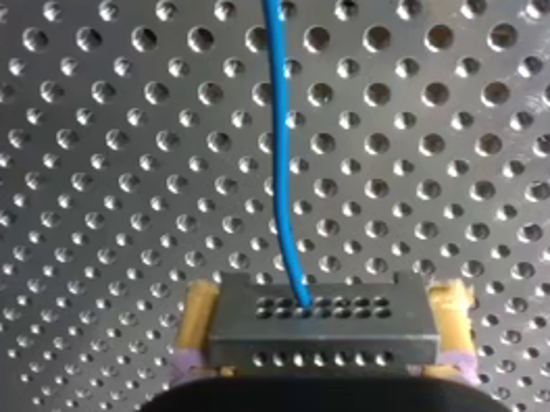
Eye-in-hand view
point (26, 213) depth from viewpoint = 0.279 meters
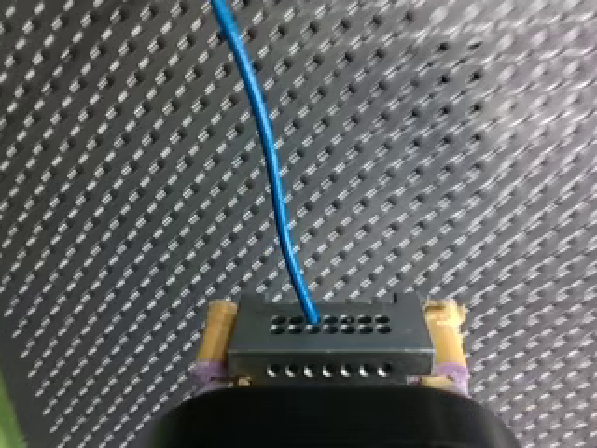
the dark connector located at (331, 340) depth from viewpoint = 0.111 meters
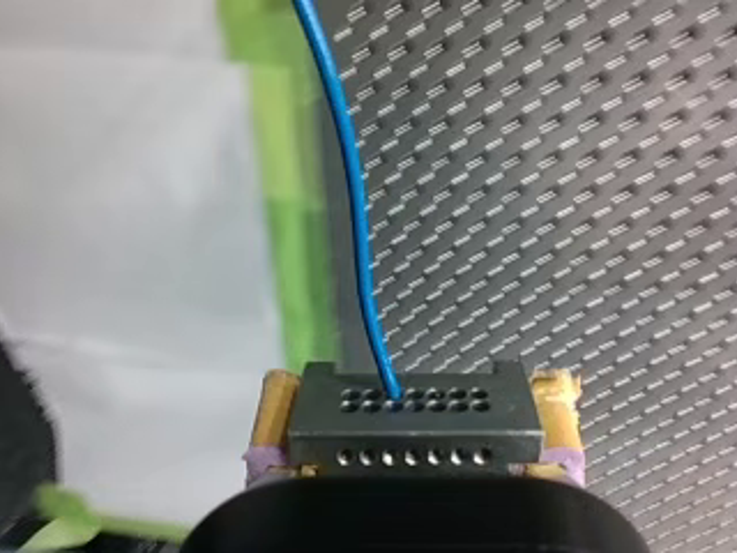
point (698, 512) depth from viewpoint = 0.477 meters
